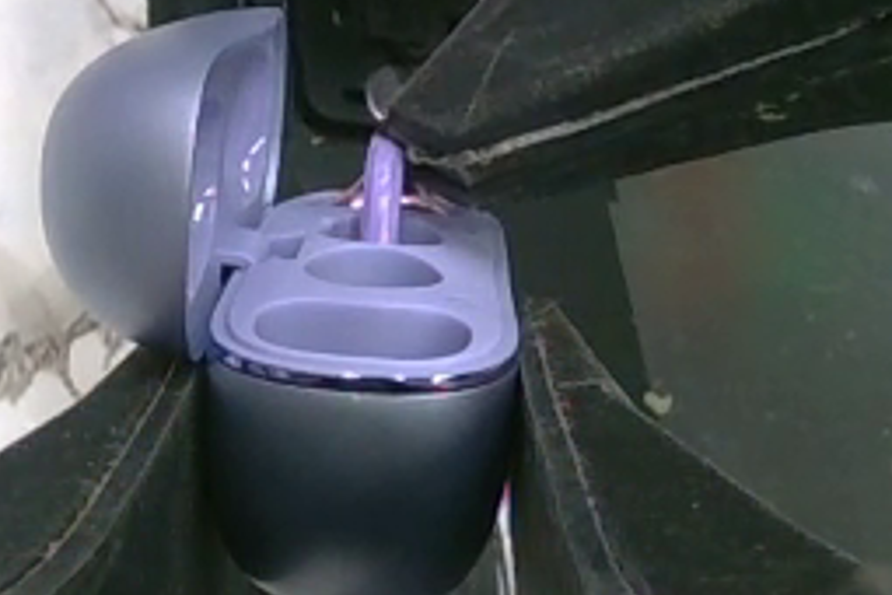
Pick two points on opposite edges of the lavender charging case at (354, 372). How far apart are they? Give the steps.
Actual size ~ 5.4 cm
Edge pixels: (148, 33), (471, 565)
Apparent size = sqrt((471 - 148)**2 + (565 - 33)**2) = 622 px
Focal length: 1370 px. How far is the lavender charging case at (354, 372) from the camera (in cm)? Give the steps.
Depth = focal length * actual size / apparent size = 1370 * 5.4 / 622 = 11.9 cm
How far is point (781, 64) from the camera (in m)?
0.130
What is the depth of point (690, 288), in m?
0.461
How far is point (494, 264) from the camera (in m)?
0.137
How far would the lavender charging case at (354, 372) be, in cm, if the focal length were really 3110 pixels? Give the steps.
Depth = focal length * actual size / apparent size = 3110 * 5.4 / 622 = 27.0 cm
